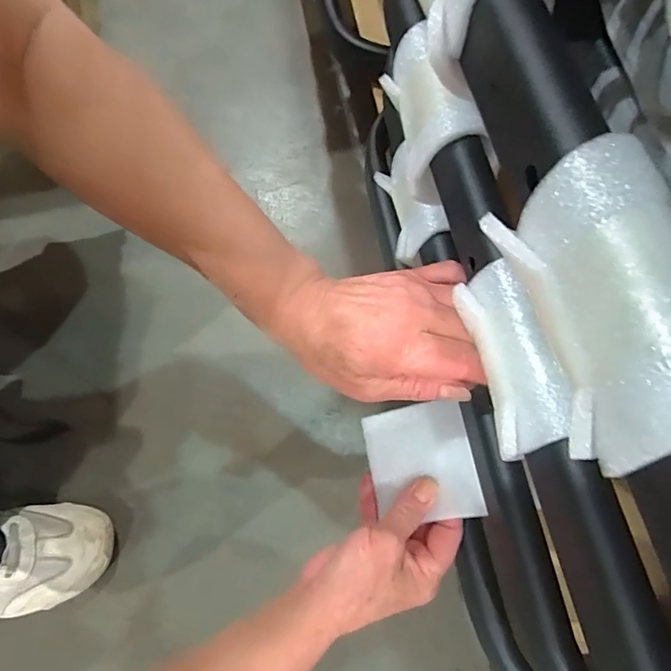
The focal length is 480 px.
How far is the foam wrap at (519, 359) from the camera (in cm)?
20.1
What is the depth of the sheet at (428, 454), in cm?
33.2
